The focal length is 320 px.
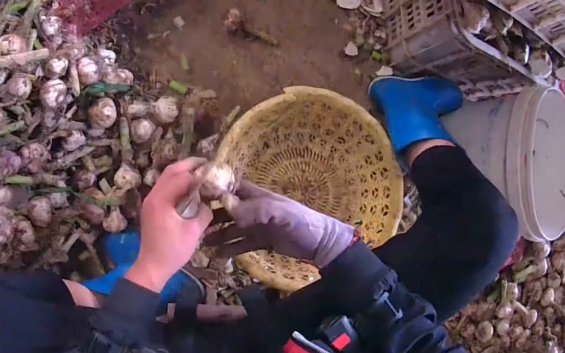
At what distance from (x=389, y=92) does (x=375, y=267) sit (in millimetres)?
412

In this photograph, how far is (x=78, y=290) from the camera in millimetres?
356

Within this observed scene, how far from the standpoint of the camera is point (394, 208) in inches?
22.61

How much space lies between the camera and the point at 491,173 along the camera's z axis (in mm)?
511

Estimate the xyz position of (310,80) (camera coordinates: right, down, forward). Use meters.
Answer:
(0.066, -0.209, 0.681)

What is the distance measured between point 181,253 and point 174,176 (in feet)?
0.27

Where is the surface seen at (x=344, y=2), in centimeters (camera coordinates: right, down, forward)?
(16.4, -41.0, 67.6)

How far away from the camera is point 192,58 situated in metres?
0.62

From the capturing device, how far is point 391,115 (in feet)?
1.89

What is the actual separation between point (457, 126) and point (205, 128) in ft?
1.80

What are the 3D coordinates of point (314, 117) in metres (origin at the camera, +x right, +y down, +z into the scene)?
(0.067, -0.117, 0.640)

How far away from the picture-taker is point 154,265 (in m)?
0.30

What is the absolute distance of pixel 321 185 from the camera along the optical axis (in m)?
0.67

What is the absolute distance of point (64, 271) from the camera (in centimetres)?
57.5

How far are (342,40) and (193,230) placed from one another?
22.47 inches

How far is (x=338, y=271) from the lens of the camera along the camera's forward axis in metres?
0.35

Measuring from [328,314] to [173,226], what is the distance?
203 millimetres
